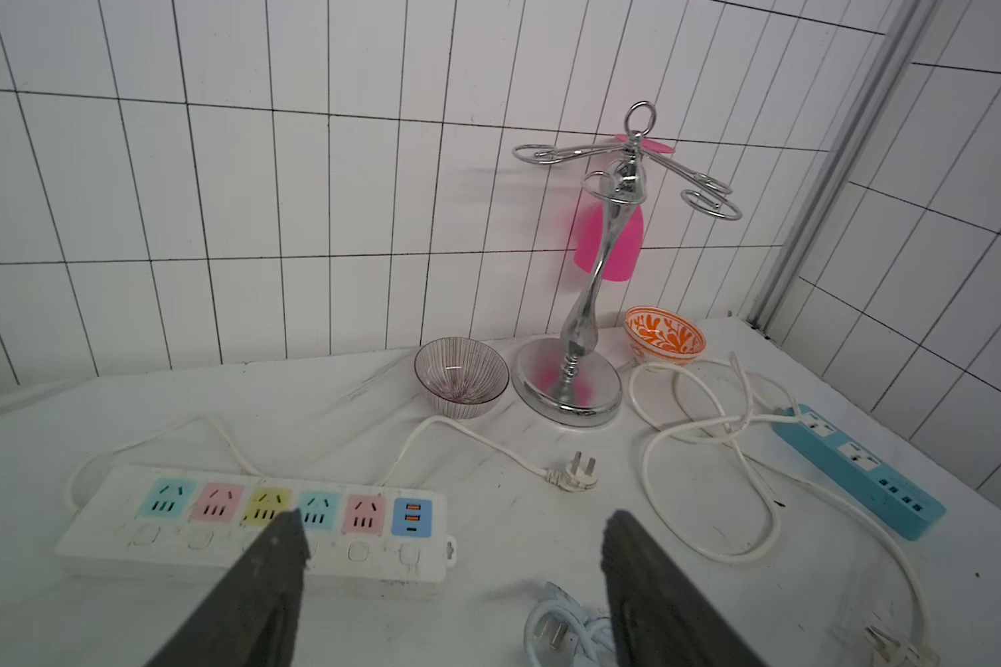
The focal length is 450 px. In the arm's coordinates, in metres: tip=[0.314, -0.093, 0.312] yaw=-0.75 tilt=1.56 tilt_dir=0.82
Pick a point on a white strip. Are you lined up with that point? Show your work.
White strip: pixel (113, 533)
Going straight down, the gripper lands: below the picture
Gap right in the picture: about -0.214 m
Gap up in the picture: about 0.158 m
Picture right, in the arm's axes = (cos(yaw), sin(yaw)) = (cos(-0.75), sin(-0.75)) = (0.732, -0.682)
Picture up, in the arm's axes = (-sin(yaw), cos(yaw)) = (0.682, 0.732)
Move = gap right * picture right + gap up * picture up = -0.214 * (0.732, -0.682) + 0.158 * (0.682, 0.732) = (-0.049, 0.262) m
New position = tip + move = (0.314, -0.093) + (-0.049, 0.262) = (0.265, 0.169) m
Distance to move = sqrt((-0.049)^2 + 0.262^2) = 0.267 m
Lined up (within 0.02 m)? 0.267 >= 0.02, so no
